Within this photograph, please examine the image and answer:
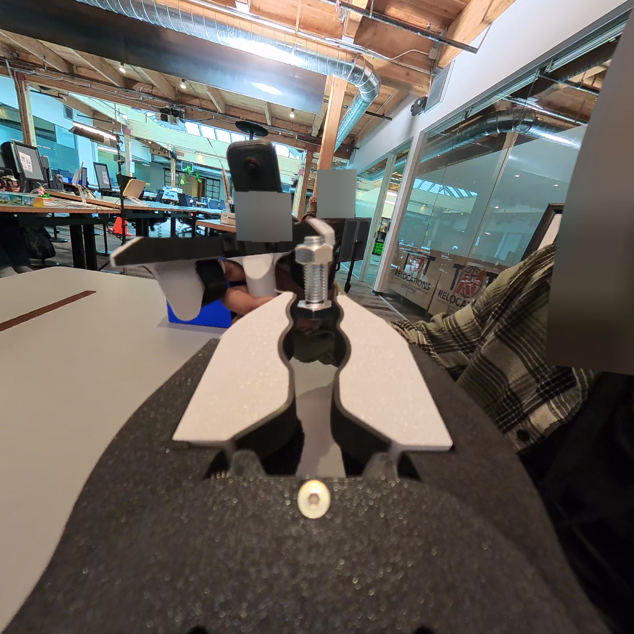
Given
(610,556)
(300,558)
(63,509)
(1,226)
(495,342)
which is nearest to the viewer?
(300,558)

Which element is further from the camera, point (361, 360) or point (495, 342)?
point (495, 342)

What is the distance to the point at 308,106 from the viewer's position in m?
3.71

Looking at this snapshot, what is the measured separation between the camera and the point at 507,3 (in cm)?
229.7

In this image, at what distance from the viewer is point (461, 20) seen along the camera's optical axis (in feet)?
9.27

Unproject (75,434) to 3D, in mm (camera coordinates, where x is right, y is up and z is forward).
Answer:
(-224, -109, 247)

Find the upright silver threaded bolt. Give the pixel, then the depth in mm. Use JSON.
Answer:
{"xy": [314, 274], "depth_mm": 119}

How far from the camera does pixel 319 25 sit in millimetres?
3165

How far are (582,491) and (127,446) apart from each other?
0.35 metres

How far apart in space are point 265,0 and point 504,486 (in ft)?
15.40

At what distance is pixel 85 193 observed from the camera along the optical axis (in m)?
2.63

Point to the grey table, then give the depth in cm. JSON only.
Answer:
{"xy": [68, 360], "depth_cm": 34.2}

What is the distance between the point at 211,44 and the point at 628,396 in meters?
4.74

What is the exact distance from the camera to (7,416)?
0.25m

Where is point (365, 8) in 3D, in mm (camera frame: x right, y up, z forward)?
(478, 3072, 2648)

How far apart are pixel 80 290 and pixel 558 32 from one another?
314.3cm

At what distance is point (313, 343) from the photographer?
0.28m

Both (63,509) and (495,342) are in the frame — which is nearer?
(63,509)

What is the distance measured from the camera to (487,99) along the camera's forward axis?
255.8 cm
